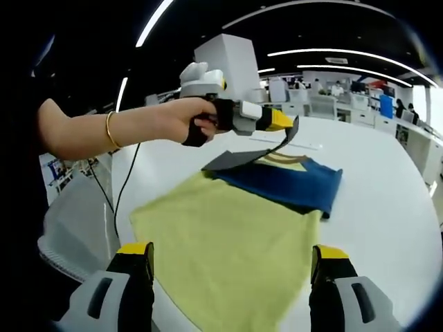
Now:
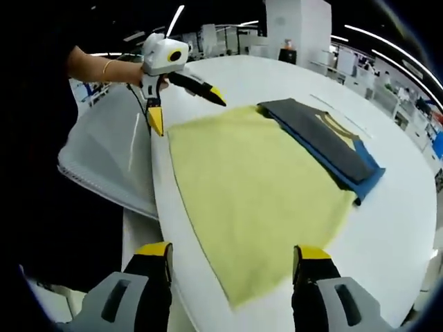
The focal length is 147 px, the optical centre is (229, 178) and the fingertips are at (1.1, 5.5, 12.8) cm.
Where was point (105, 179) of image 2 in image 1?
[83, 268]
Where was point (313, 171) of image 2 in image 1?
[270, 211]
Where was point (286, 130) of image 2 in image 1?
[234, 184]
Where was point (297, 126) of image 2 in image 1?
[243, 177]
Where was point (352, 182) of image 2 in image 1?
[313, 202]
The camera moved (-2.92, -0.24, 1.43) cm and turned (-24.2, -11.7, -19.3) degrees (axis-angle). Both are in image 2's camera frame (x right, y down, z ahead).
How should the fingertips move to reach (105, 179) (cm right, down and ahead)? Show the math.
In image 1: (83, 268)
Lens distortion: too large to triangulate
Depth by eye ≈ 14.1 cm
Right of the camera ≈ -16.3 cm
Down from the camera ≈ 0.1 cm
Offset = (right, down, depth) - fingertips = (-16.3, 0.1, 14.1) - (1.1, 5.5, 12.8) = (-17.4, -5.4, 1.3) cm
Between the fingers? no
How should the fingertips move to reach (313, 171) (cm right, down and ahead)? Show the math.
In image 1: (270, 211)
Lens distortion: too large to triangulate
Depth by eye ≈ 21.8 cm
Right of the camera ≈ 14.1 cm
Down from the camera ≈ -1.1 cm
Offset = (right, down, depth) - fingertips = (14.1, -1.1, 21.8) - (1.1, 5.5, 12.8) = (13.0, -6.6, 9.0) cm
Between the fingers? no
